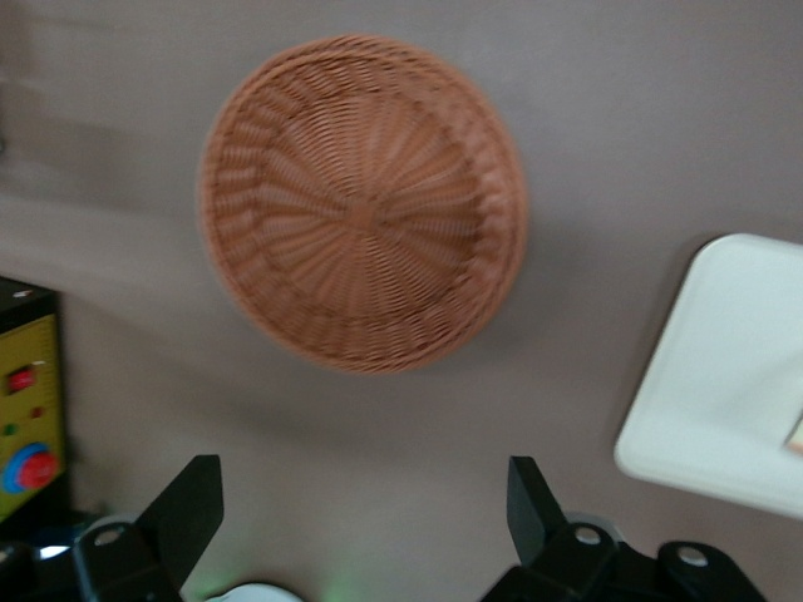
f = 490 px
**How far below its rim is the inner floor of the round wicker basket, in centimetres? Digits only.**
4.8

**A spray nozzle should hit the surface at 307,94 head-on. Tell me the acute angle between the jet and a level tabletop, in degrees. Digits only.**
42

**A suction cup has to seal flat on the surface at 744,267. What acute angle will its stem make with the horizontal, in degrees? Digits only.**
89

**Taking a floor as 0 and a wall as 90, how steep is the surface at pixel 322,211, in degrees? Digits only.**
1

